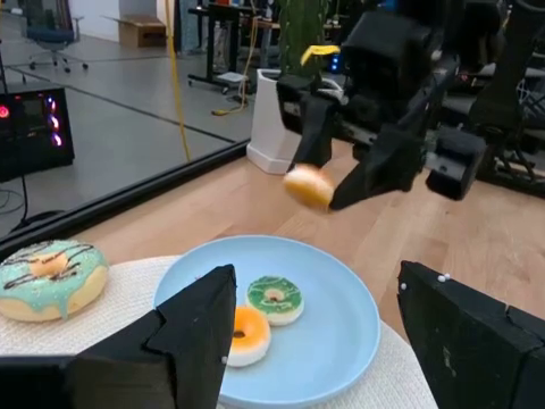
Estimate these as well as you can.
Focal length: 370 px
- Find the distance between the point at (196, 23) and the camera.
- 196.7 inches.
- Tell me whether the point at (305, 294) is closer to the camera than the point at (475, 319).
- No.
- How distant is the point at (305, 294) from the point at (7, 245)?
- 10.9 inches.
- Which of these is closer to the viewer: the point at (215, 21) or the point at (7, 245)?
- The point at (7, 245).
